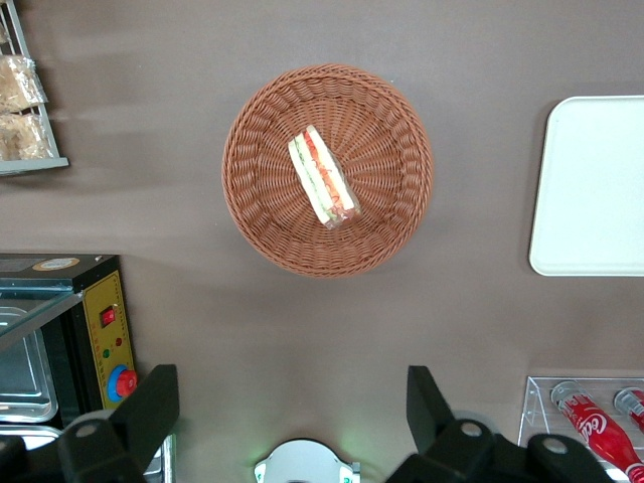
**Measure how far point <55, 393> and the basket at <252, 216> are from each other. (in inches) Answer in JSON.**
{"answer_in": 15.2}

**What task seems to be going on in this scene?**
Handling or arranging food items

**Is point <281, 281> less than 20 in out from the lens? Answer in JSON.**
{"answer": false}

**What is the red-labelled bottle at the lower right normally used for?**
Holding a drink

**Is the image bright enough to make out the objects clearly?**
Yes, it is well lit

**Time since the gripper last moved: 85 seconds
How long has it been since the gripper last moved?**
It has been 85 seconds since the gripper last moved.

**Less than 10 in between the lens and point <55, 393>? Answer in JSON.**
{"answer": false}

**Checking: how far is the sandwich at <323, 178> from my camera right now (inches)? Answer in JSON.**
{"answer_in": 19.6}

